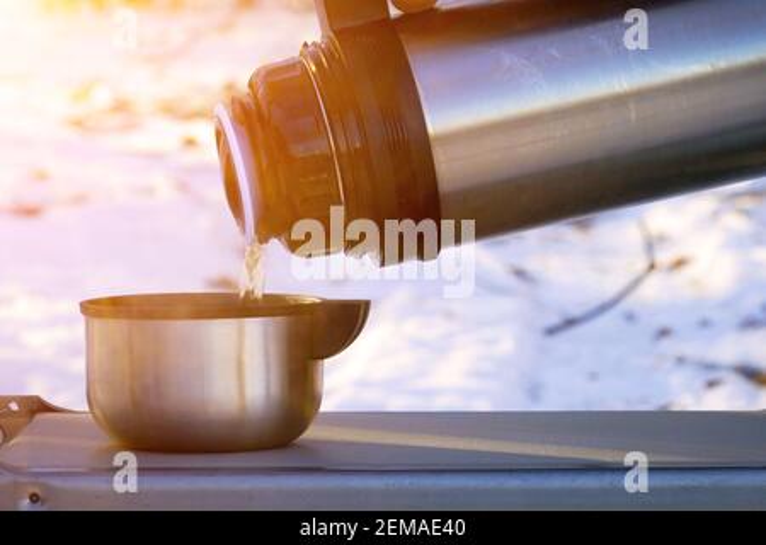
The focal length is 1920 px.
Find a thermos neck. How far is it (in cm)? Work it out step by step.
Pixel: (329, 140)
Endpoints: (228, 203), (414, 87)
Apparent span = √((414 - 228)² + (203 - 87)²) = 219 px
True span ≈ 8.3 cm
Distance = focal length × true span / apparent span = 1920 × 8.3 / 219 = 72.8 cm
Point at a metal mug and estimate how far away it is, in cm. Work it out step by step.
Pixel: (210, 368)
Endpoints: (87, 378), (360, 331)
Apparent span = √((360 - 87)² + (378 - 331)²) = 277 px
True span ≈ 11.2 cm
Distance = focal length × true span / apparent span = 1920 × 11.2 / 277 = 77.6 cm
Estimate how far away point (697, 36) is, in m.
0.771
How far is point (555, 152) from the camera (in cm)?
76.3
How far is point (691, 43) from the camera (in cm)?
76.9
